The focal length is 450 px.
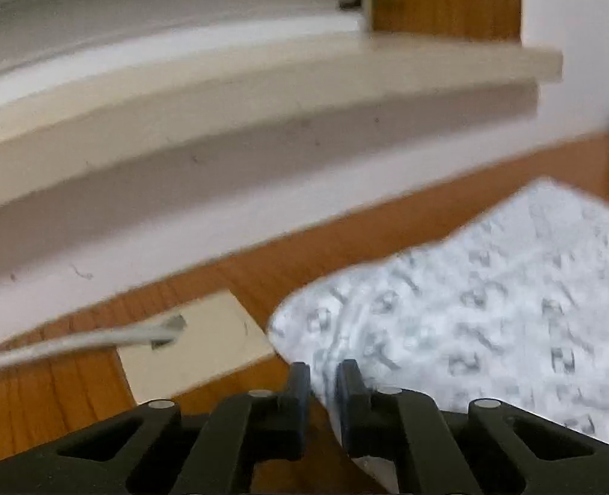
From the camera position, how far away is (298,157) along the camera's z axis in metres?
0.28

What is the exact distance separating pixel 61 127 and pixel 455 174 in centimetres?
31.2

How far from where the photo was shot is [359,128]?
0.30m

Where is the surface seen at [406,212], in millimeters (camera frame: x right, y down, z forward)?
(72, -25, 316)

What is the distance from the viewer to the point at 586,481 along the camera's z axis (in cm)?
5.6

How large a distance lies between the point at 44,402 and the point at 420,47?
0.957 feet

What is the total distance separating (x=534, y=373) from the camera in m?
0.14

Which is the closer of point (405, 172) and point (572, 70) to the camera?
point (405, 172)

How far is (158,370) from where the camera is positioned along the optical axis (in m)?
0.19

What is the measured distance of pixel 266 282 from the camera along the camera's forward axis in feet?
0.82

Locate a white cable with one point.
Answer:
[15, 353]

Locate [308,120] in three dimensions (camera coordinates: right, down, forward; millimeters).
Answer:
(2, -79, 273)

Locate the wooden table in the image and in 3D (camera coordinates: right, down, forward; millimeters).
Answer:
(15, 425), at (-134, 79, 164)

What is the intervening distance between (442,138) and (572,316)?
209 mm

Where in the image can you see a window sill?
(255,94)

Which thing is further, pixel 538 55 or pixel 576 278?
pixel 538 55

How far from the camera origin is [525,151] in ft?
1.38

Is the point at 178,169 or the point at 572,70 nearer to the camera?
the point at 178,169

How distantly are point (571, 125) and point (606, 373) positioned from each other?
0.43 metres

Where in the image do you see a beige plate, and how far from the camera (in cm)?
(201, 341), 21.1 cm

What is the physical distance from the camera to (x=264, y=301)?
9.28 inches
